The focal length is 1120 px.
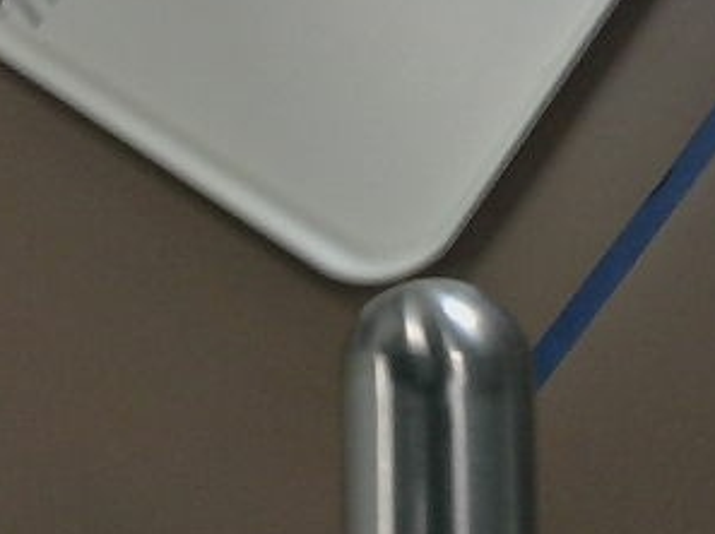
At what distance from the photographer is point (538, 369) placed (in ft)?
1.144

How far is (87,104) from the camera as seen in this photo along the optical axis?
0.427 m

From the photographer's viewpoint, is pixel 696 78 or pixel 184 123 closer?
pixel 696 78

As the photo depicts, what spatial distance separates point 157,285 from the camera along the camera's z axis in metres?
0.399

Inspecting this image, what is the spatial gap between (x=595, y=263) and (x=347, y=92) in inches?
4.21

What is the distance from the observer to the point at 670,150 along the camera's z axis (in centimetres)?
34.5

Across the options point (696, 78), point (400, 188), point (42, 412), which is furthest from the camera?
point (42, 412)

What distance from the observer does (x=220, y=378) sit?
0.384 metres

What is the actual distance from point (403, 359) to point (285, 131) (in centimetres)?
29.4

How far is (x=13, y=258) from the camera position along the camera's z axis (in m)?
0.423

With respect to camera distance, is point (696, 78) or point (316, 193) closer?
point (696, 78)

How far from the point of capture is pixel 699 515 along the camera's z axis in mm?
326

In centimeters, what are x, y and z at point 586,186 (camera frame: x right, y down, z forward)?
(7.2, -2.6, 35.2)

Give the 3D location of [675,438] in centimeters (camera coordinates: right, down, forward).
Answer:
(9.4, 5.1, 33.1)

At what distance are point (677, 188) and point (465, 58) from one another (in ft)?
0.276

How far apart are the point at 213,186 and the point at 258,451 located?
9.5 cm

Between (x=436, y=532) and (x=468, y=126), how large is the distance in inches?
11.02

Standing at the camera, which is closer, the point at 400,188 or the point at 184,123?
the point at 400,188

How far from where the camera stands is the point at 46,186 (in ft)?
1.390

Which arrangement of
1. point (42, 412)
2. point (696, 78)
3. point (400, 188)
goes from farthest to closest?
point (42, 412) > point (400, 188) > point (696, 78)

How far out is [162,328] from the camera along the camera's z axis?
1.297 ft

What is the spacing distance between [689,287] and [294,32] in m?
0.167

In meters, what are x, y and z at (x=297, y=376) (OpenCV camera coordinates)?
(-0.020, 0.036, 0.375)
